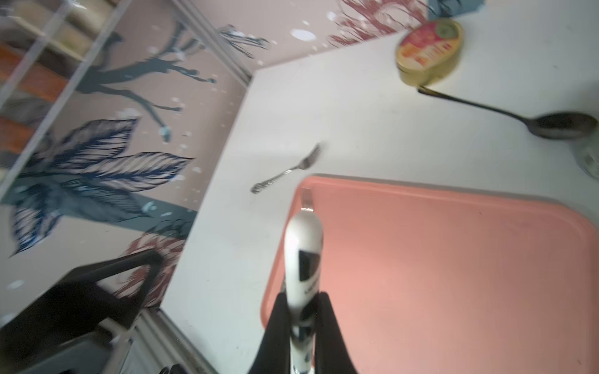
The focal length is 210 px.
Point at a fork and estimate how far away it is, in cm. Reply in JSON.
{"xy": [306, 162], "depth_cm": 44.7}
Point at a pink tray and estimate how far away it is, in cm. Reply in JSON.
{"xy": [458, 279], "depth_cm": 25.8}
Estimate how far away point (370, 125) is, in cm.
40.0
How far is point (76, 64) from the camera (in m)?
0.364
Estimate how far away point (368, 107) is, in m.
0.418
